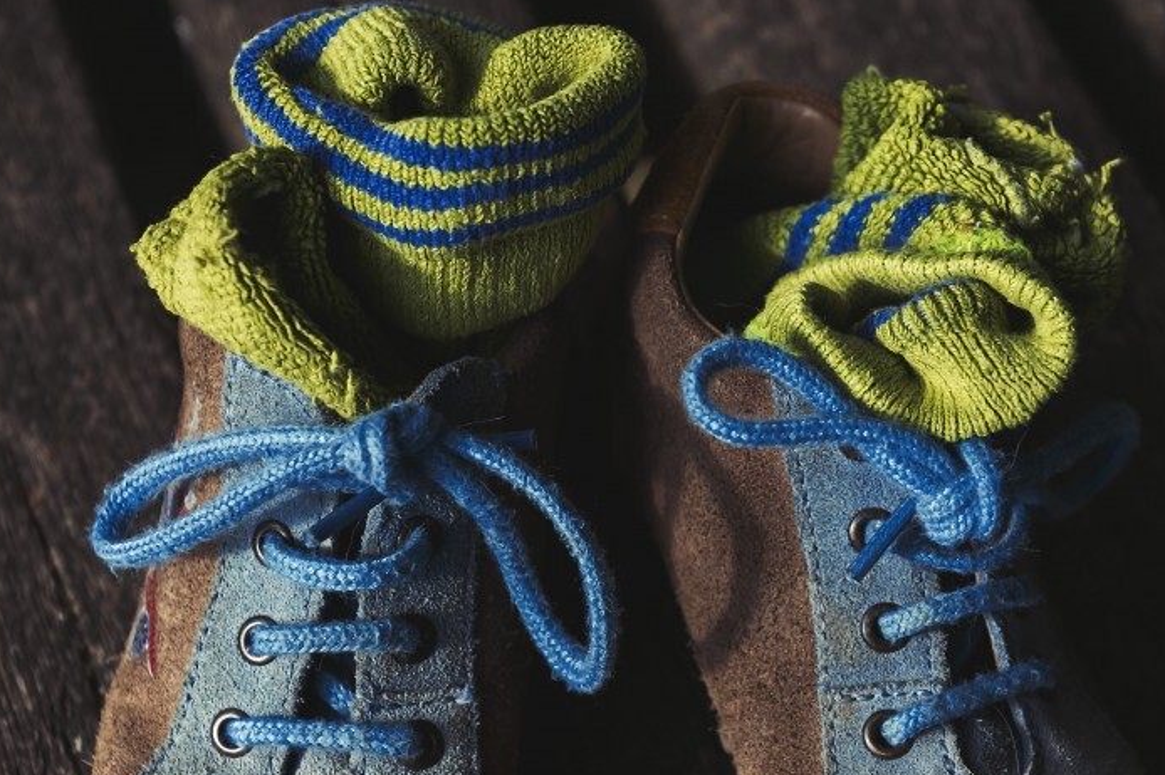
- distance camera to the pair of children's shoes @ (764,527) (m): 0.333
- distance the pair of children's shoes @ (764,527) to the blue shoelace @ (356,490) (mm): 66
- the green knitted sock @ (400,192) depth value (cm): 30.2
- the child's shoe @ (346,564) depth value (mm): 312
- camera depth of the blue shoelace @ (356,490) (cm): 31.4
